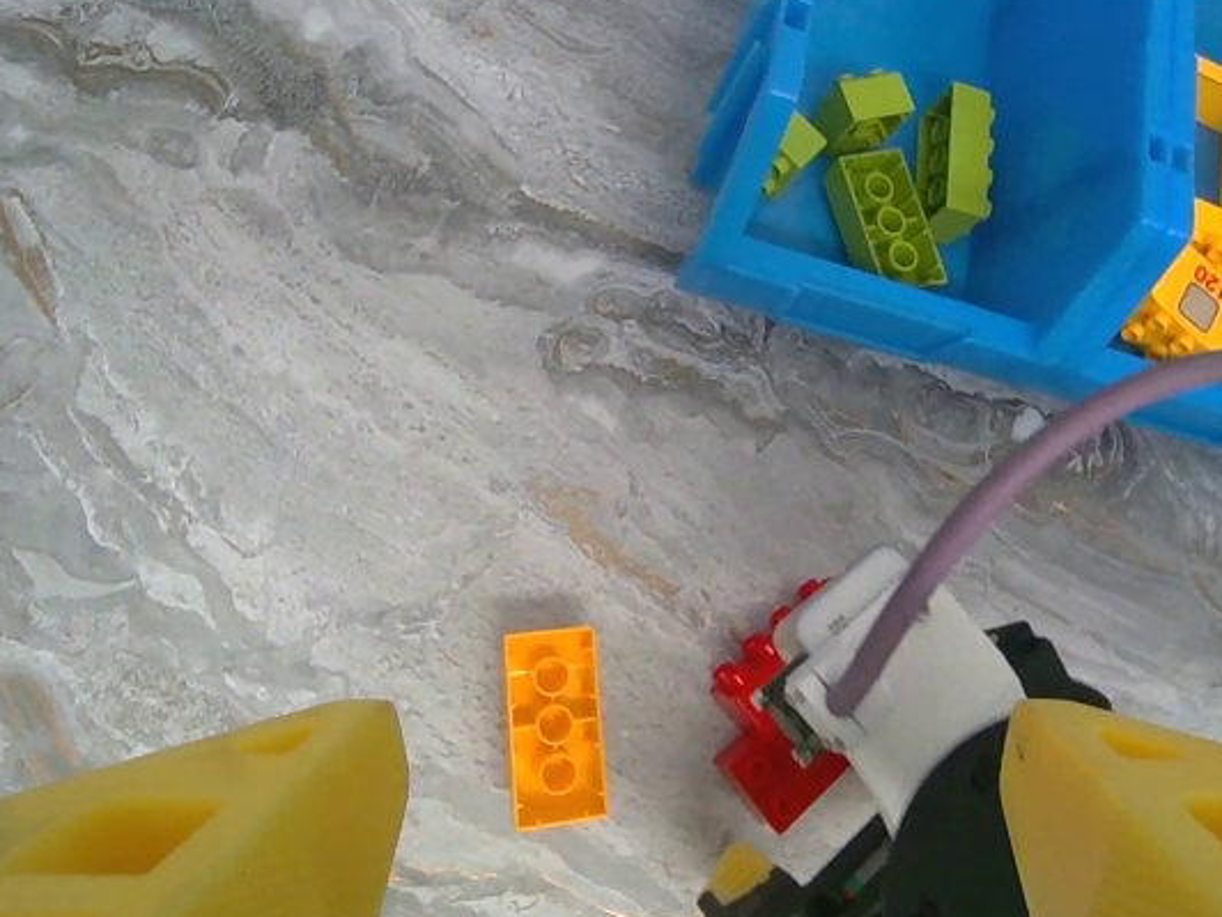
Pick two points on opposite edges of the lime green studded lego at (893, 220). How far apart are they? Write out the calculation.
Physical span ~ 3.7 cm
Edges: (844, 238), (922, 210)
Span in the image = sqrt((922 - 844)**2 + (238 - 210)**2) = 83 px
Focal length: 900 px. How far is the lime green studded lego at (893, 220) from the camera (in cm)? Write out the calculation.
Depth = focal length * physical span / span in the image = 900 * 3.7 / 83 = 40.1 cm
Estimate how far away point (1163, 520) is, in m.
0.421
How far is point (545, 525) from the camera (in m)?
0.342
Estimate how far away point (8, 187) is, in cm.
31.6
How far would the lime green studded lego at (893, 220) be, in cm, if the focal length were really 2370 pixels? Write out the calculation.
Depth = focal length * physical span / span in the image = 2370 * 3.7 / 83 = 105.7 cm
